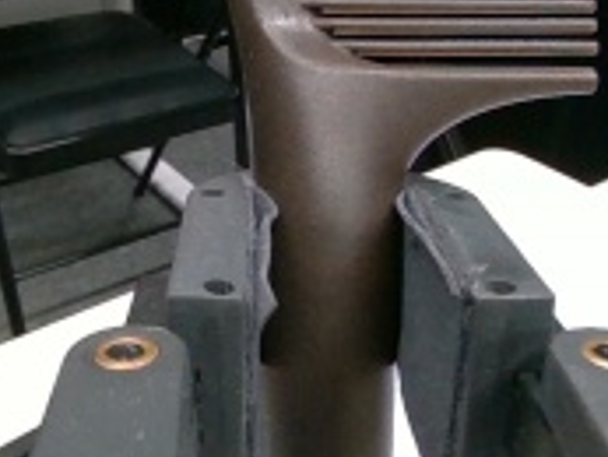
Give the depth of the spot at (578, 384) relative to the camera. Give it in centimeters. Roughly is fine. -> I'd estimate 7cm.
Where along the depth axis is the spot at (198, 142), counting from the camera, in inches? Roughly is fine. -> I'd say 75in.
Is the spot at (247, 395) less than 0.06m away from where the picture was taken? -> No.
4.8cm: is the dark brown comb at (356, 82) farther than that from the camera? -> Yes.
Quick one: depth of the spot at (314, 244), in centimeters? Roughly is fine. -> Maybe 10cm.
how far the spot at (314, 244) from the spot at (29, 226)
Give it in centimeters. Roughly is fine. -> Around 151cm.
